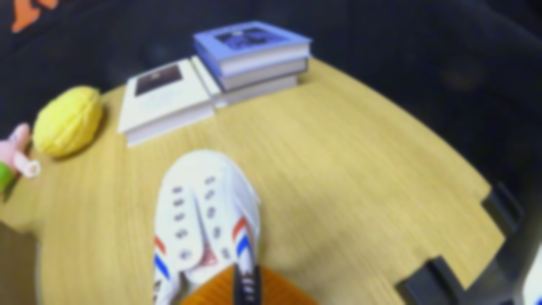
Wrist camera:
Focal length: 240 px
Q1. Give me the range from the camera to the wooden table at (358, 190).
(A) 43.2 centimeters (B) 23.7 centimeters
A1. B

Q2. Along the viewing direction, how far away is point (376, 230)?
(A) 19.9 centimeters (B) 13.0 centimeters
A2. A

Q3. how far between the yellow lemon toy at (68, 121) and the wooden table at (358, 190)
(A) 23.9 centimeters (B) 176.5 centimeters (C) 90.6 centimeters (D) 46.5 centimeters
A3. D

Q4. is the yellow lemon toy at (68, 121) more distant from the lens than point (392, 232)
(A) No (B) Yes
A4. B

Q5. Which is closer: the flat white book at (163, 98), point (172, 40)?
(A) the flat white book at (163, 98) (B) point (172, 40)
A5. A

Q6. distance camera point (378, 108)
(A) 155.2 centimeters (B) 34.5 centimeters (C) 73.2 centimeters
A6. B

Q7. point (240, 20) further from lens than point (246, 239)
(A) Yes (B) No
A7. A

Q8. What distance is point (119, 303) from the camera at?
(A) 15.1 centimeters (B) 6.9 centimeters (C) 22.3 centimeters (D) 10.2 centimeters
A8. A

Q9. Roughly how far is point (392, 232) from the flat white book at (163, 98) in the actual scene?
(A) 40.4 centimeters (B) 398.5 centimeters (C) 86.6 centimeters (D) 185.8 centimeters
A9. A

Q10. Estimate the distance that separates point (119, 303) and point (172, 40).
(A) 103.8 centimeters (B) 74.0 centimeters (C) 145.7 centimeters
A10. B

